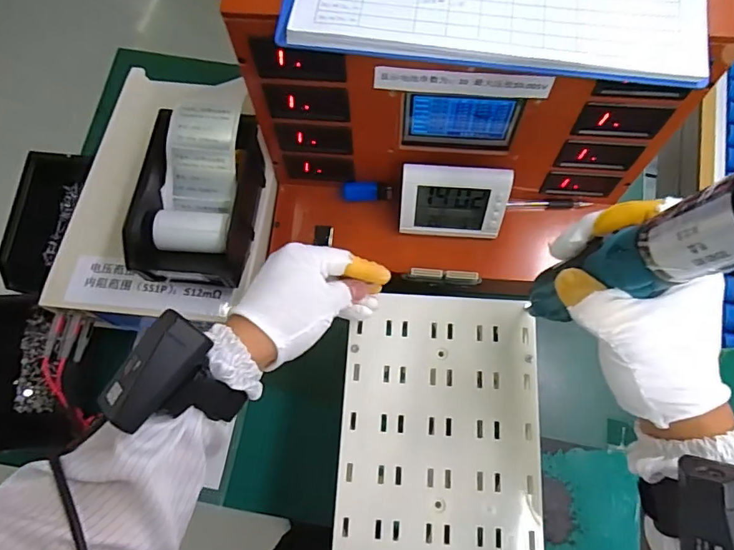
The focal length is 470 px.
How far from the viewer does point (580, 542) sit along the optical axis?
1.736 feet

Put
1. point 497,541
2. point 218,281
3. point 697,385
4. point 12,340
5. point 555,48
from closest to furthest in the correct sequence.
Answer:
point 697,385, point 555,48, point 497,541, point 218,281, point 12,340

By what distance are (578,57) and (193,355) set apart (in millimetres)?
333

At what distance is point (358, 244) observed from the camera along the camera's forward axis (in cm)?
55.4

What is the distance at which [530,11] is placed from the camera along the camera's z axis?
33.9cm

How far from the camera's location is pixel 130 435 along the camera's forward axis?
0.286 meters

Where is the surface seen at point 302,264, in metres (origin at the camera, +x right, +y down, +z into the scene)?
(-0.049, -0.008, 0.361)

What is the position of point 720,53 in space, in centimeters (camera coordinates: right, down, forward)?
(27.1, -17.0, 34.8)

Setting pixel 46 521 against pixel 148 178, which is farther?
pixel 148 178

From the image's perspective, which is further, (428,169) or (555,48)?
(428,169)

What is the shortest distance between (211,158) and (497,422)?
0.380 meters

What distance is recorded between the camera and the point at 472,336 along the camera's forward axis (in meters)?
0.437

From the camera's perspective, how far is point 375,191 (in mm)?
542

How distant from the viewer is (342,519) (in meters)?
0.399

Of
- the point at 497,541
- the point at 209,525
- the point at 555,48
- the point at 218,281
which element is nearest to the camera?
the point at 555,48

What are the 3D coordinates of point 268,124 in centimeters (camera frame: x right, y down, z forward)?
(-9.9, -15.3, 47.3)

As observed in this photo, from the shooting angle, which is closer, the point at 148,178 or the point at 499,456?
the point at 499,456

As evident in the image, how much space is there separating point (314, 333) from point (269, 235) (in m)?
0.229

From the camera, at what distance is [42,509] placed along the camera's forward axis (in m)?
0.280

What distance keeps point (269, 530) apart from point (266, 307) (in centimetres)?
152.8

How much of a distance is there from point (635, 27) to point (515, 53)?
0.089 m

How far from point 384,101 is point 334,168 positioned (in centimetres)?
11.6

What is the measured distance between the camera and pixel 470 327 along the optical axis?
17.28 inches
